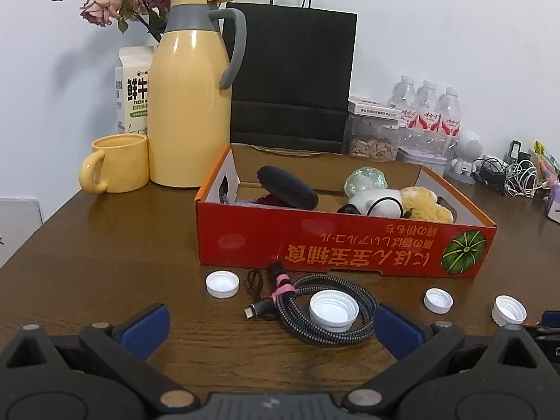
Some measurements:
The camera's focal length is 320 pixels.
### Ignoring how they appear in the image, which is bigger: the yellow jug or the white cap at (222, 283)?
the yellow jug

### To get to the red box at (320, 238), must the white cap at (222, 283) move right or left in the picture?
right

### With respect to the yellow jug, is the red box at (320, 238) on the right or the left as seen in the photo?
right

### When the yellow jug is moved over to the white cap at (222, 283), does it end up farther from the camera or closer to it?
closer

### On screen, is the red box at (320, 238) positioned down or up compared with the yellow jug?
down

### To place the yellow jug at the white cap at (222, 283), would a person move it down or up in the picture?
down

